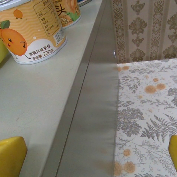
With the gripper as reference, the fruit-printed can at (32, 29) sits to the left.
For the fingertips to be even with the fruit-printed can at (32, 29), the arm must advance 0.084 metres.
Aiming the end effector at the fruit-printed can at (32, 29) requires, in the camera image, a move up.
